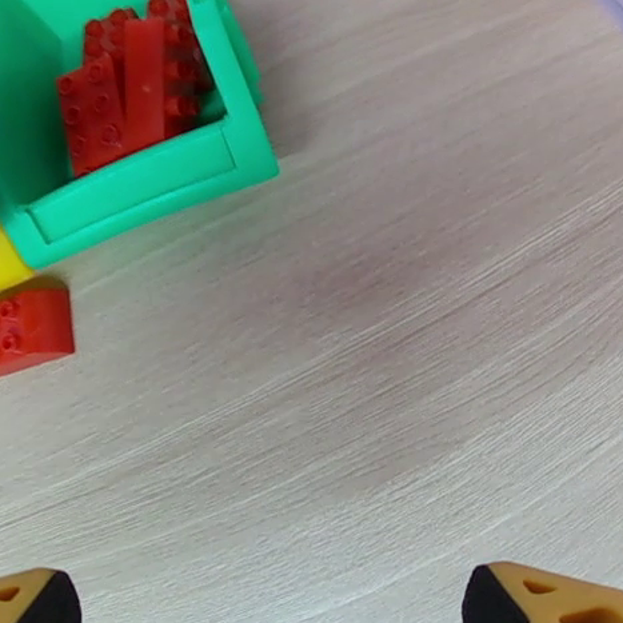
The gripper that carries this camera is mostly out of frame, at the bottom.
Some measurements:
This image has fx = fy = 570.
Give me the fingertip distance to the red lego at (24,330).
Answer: It's 200 millimeters.
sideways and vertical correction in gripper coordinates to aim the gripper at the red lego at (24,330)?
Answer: The gripper should go 114 millimeters to the left and 32 millimeters down.
